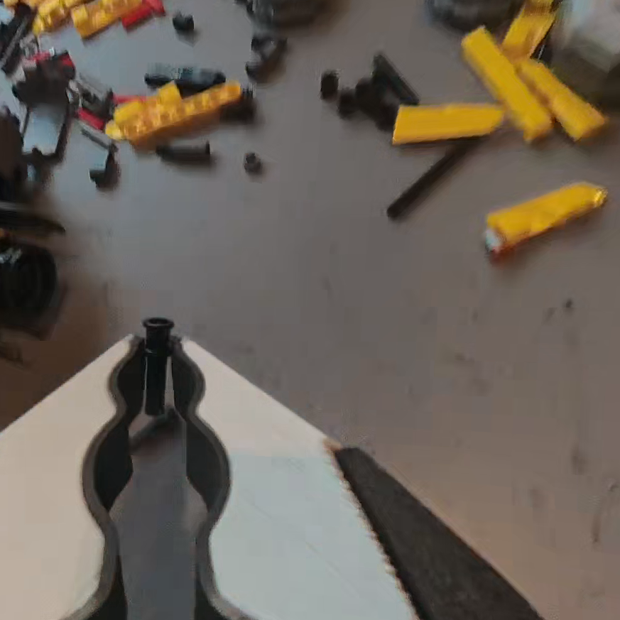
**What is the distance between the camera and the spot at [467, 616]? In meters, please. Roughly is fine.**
0.07 meters

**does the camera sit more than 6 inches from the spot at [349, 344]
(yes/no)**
yes

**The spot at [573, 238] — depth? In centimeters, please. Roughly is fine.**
25 centimeters

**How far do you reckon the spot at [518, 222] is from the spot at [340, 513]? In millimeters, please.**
181 millimeters

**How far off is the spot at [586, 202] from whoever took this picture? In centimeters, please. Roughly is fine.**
25 centimeters

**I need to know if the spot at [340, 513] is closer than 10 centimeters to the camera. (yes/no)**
yes

